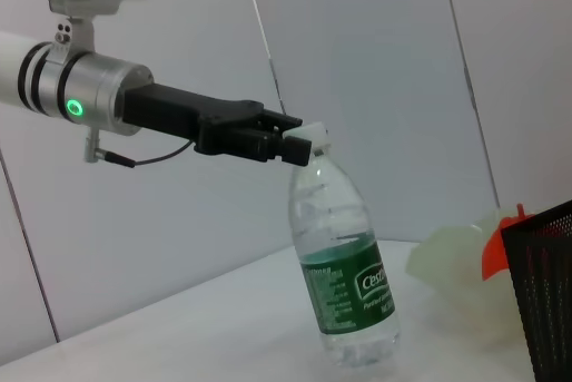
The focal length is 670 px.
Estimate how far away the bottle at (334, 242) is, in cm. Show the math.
Actual span ≈ 17.5 cm
Edges: (301, 127), (370, 363)
Apparent span = √((370 - 301)² + (363 - 127)²) = 246 px
Depth = focal length × actual span / apparent span = 670 × 17.5 / 246 = 47.7 cm
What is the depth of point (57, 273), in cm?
88.1
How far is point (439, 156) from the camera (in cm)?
82.0
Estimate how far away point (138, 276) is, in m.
0.935
